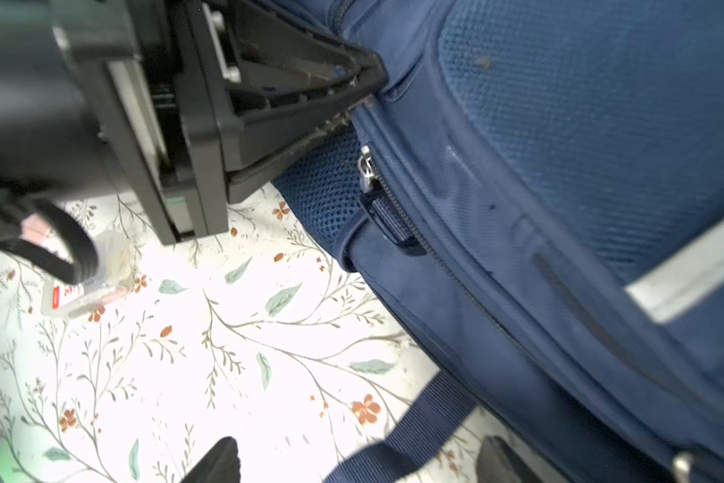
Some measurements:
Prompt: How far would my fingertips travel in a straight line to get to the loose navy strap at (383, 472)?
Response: around 0.100 metres

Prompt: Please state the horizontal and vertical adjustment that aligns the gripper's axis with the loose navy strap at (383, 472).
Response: right 0.012 metres and down 0.085 metres

